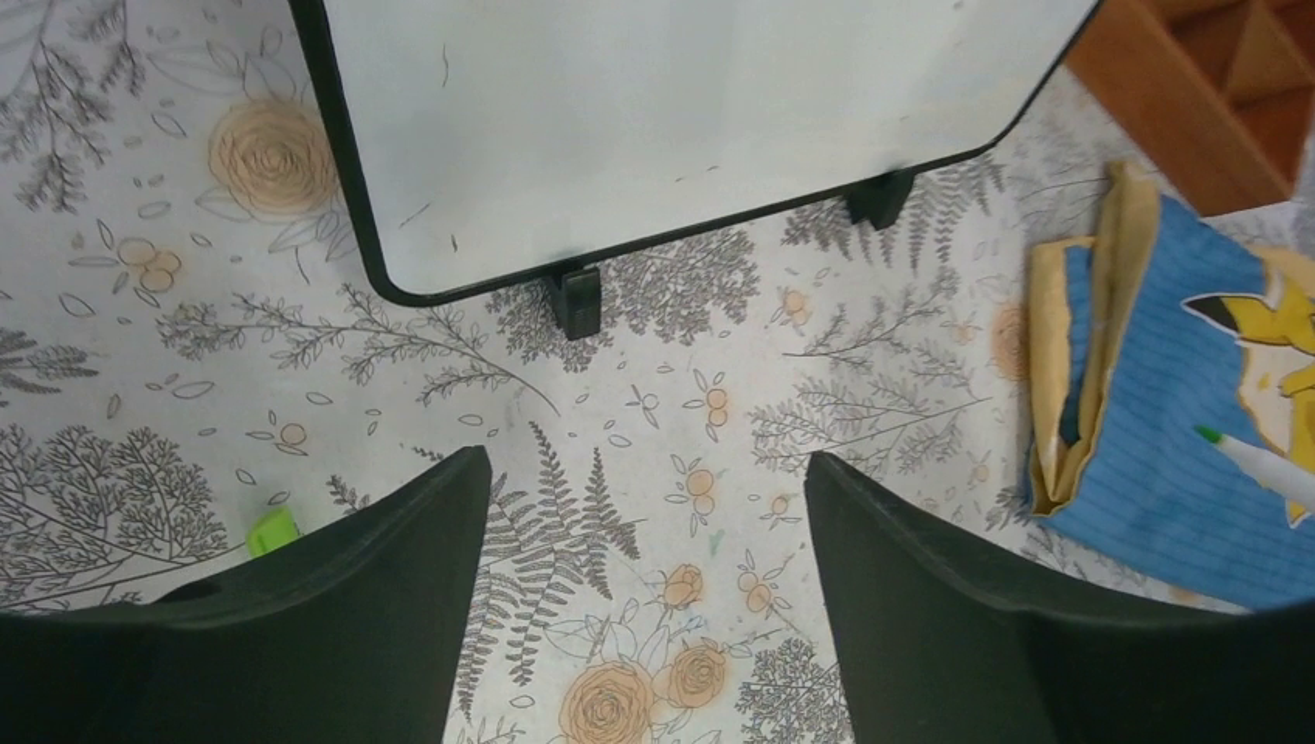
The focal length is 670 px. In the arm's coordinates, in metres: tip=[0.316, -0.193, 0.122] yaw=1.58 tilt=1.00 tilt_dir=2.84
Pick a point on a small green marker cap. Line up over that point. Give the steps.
Small green marker cap: at (276, 527)
Where the gripper would land: (524, 442)
Gap right in the image ≈ -0.081 m
Gap up in the image ≈ -0.026 m
Image right, in the arm's axes = (cos(yaw), sin(yaw)) = (cos(1.58), sin(1.58)) = (-0.009, 1.000)
Image up, in the arm's axes = (-sin(yaw), cos(yaw)) = (-1.000, -0.009)
Move = gap right · image right + gap up · image up = -0.081 · (-0.009, 1.000) + (-0.026) · (-1.000, -0.009) = (0.027, -0.081) m
Goal = tip + move = (0.316, -0.193) + (0.027, -0.081) = (0.343, -0.274) m
Length of the move = √(0.027² + (-0.081)²) = 0.085 m
Lined up to begin with (within 0.02 m)? 0.085 ≥ 0.02, so no
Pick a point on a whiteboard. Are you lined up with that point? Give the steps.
Whiteboard: at (577, 124)
Where the gripper would land: (524, 442)
Gap right in the image ≈ -0.004 m
Gap up in the image ≈ 0.093 m
Image right, in the arm's axes = (cos(yaw), sin(yaw)) = (cos(1.58), sin(1.58)) = (-0.009, 1.000)
Image up, in the arm's axes = (-sin(yaw), cos(yaw)) = (-1.000, -0.009)
Move = gap right · image right + gap up · image up = -0.004 · (-0.009, 1.000) + 0.093 · (-1.000, -0.009) = (-0.093, -0.005) m
Goal = tip + move = (0.316, -0.193) + (-0.093, -0.005) = (0.223, -0.198) m
Length of the move = √((-0.093)² + (-0.005)²) = 0.093 m
Lined up (within 0.02 m)? 0.093 ≥ 0.02, so no
